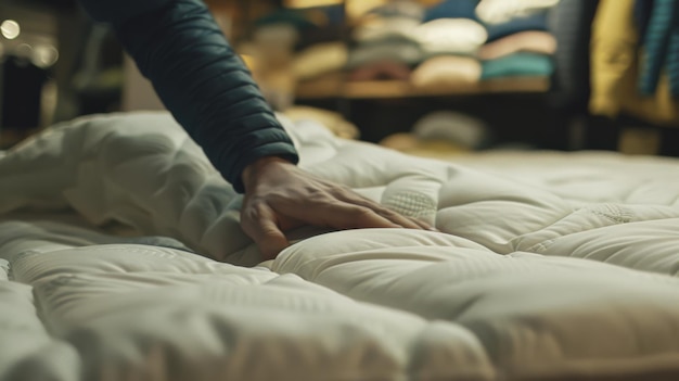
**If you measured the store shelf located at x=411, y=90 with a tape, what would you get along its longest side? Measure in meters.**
1.08 m

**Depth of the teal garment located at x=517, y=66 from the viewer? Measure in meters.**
3.57 m

